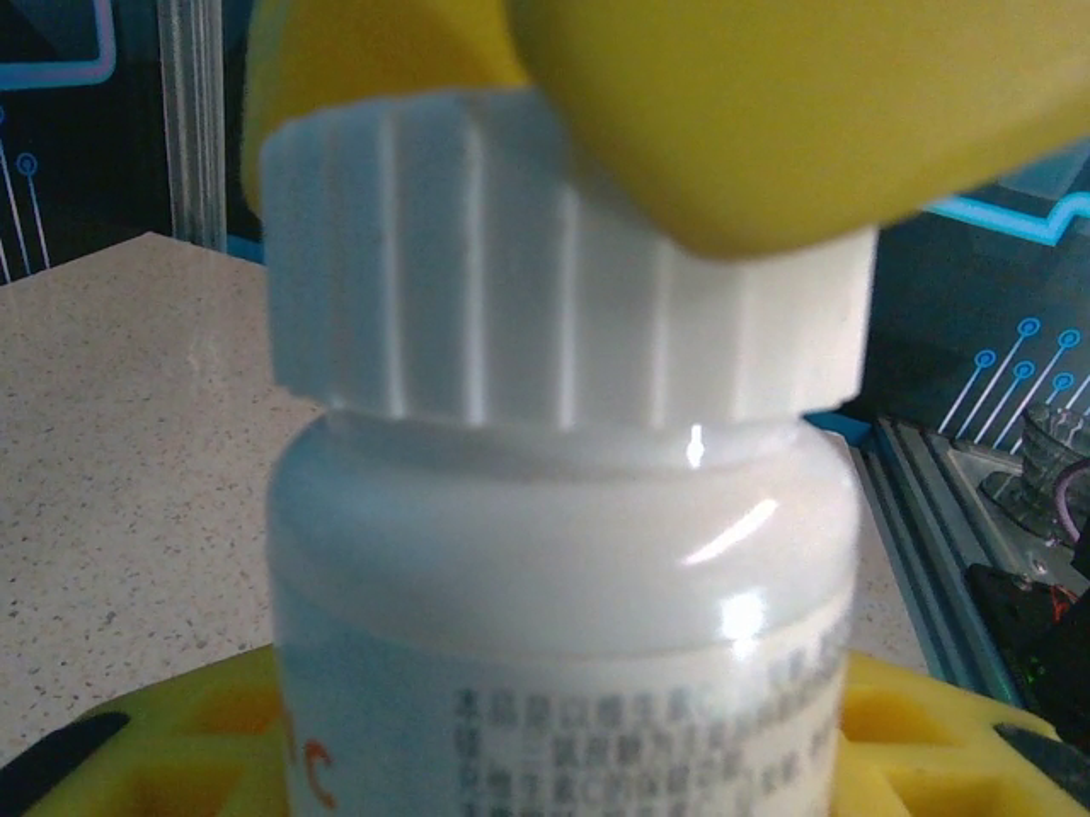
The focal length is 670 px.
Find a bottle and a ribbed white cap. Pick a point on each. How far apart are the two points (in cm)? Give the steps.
Bottle: pixel (566, 523), depth ≈ 4.7 cm
Ribbed white cap: pixel (467, 276), depth ≈ 4.6 cm
Offset in the image plane ≈ 1.9 cm
Depth offset = 4.7 - 4.6 = 0.1 cm
Distance = sqrt(offset in the image plane^2 + depth offset^2) = sqrt(1.9^2 + 0.1^2) = 1.9 cm
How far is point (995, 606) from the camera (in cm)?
43.7
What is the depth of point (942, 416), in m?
0.641
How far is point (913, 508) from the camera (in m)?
0.541
